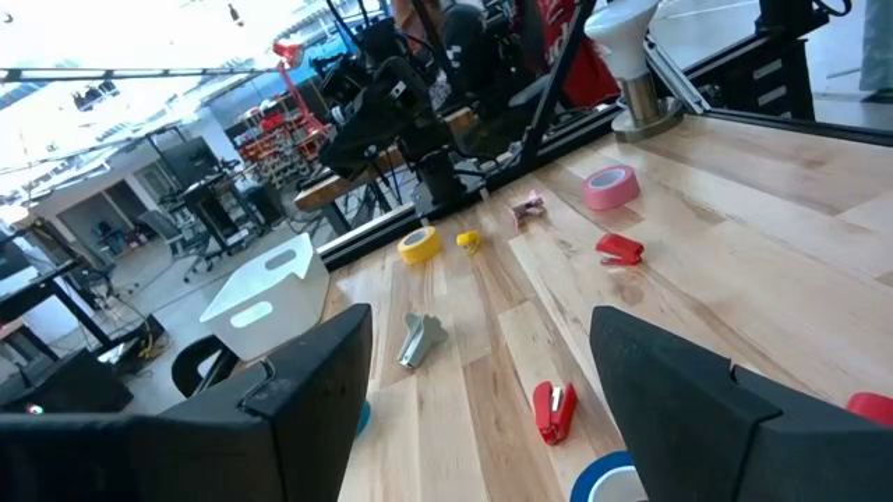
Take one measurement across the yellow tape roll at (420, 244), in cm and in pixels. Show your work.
True size ≈ 5.9 cm
Opposite edges: (401, 254), (438, 235)
Size in pixels = √((438 − 401)² + (254 − 235)²) = 42 px
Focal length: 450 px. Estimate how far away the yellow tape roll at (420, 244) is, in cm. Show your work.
Distance = focal length × true size / size in pixels = 450 × 5.9 / 42 = 63.2 cm
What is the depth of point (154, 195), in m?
4.55
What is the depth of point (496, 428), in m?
0.32
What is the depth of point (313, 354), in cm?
7.6
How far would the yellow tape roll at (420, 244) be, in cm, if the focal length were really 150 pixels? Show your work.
Distance = focal length × true size / size in pixels = 150 × 5.9 / 42 = 21.1 cm
